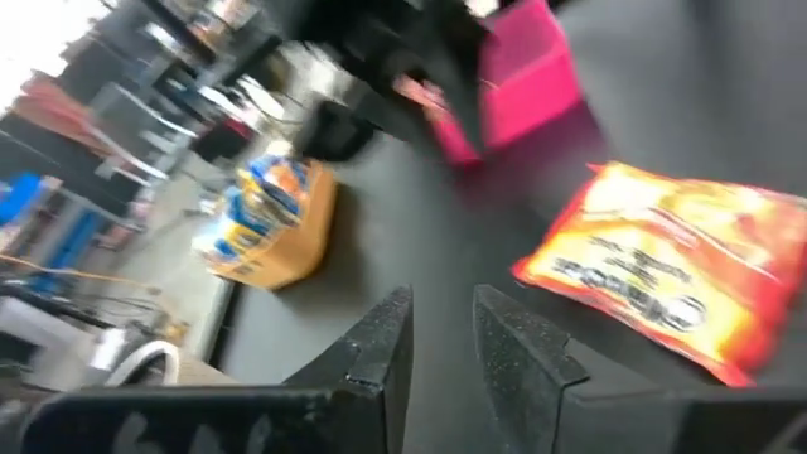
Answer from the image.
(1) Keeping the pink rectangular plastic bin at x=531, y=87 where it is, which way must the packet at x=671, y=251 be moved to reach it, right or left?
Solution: Left
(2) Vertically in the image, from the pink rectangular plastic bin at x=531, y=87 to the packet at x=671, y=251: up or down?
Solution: Down
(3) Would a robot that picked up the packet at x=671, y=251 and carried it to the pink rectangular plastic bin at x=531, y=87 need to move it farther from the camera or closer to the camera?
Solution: Farther
